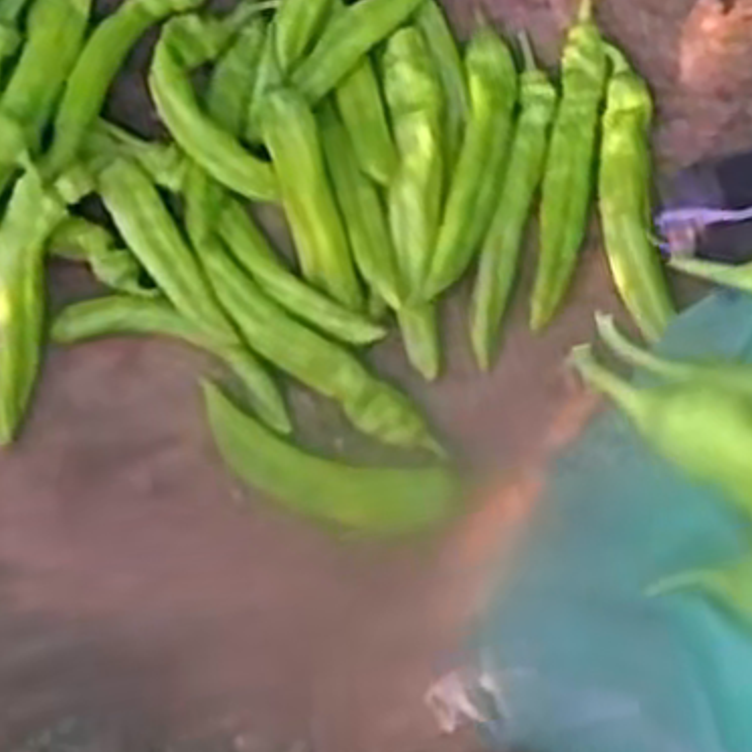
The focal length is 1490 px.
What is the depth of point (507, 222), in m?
1.076
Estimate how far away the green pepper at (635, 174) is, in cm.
110.1
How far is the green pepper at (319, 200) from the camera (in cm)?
105.2
